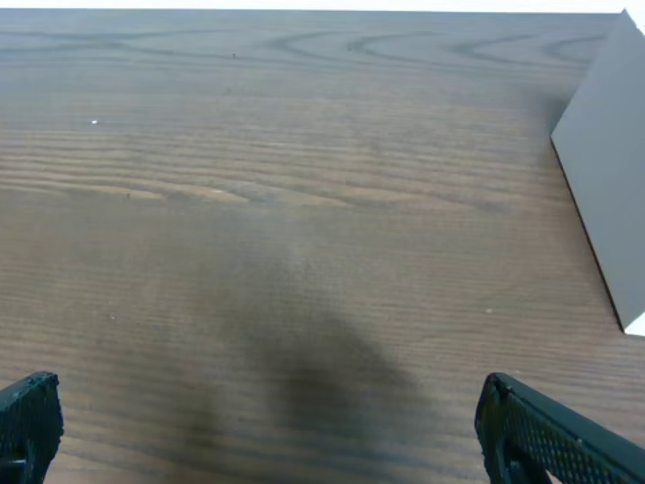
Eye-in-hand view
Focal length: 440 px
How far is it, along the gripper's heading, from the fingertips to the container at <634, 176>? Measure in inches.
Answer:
6.6
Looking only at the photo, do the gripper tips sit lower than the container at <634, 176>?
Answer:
yes
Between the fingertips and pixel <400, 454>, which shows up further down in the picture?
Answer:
pixel <400, 454>
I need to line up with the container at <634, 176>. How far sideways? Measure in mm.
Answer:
212 right
